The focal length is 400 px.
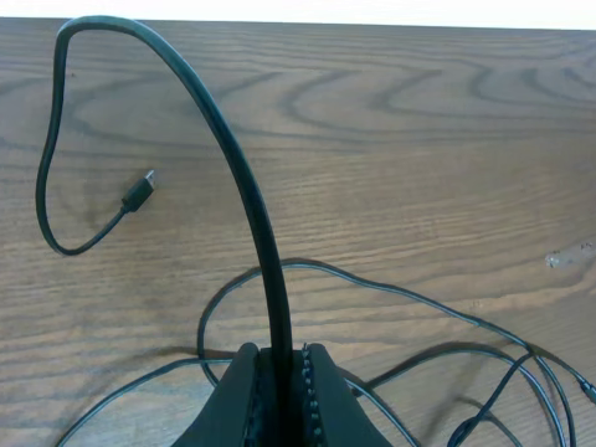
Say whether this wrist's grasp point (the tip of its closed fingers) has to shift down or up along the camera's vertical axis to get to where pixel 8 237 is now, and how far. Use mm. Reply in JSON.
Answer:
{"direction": "up", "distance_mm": 23}

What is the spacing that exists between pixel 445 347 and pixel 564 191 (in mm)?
256

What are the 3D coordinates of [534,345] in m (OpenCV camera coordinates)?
(0.236, 0.122, 0.407)

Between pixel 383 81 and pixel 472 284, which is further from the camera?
pixel 383 81

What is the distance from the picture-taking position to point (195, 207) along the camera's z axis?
348 millimetres

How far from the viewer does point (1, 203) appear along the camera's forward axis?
0.304 metres

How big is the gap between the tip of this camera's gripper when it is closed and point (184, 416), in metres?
0.246

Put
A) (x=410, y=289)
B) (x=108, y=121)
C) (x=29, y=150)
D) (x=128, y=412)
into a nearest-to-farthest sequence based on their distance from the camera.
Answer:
(x=128, y=412) → (x=29, y=150) → (x=108, y=121) → (x=410, y=289)

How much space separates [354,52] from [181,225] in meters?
0.276

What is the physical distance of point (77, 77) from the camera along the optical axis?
351 mm

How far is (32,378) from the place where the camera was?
0.277m

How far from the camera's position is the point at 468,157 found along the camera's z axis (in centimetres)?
45.5

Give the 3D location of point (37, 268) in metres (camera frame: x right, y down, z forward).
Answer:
(-0.198, 0.035, 0.298)

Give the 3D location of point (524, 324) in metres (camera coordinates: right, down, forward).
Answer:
(0.228, 0.102, 0.411)

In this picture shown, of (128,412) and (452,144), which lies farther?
(452,144)

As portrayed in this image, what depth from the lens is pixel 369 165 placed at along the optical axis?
0.413m

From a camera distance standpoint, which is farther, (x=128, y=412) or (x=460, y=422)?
(x=460, y=422)

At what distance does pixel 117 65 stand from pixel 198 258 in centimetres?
19.7

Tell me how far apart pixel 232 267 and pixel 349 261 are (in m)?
0.108

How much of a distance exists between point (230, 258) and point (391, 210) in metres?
0.169

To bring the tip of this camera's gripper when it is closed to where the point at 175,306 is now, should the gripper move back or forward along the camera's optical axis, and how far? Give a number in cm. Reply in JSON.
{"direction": "forward", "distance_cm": 22.4}

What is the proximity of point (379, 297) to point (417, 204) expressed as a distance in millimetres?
109

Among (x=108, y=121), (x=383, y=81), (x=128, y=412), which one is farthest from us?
(x=383, y=81)

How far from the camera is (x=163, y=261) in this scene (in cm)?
32.7

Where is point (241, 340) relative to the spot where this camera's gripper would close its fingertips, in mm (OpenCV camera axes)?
(-42, 62, 231)

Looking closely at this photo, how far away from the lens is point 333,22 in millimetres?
457

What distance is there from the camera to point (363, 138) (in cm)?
42.1
